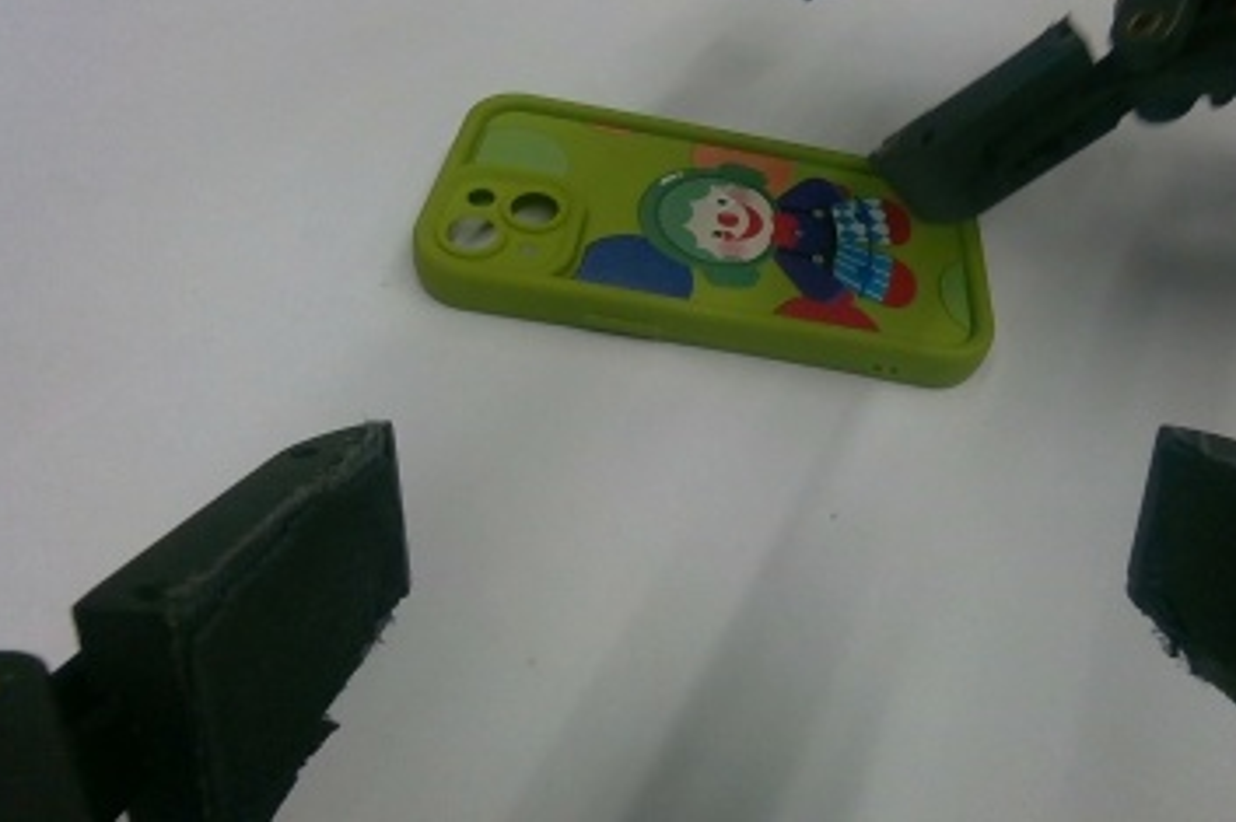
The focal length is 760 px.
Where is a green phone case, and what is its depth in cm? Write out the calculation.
Location: (614, 222)
Opposite edges: (433, 191), (985, 283)
Apparent size = √((985 − 433)² + (283 − 191)²) = 560 px
Physical size ≈ 15.0 cm
Distance from the camera = focal length × physical size / apparent size = 760 × 15.0 / 560 = 20.4 cm
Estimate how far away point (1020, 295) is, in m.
0.226
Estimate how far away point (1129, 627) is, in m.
0.170
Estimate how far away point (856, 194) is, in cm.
22.4
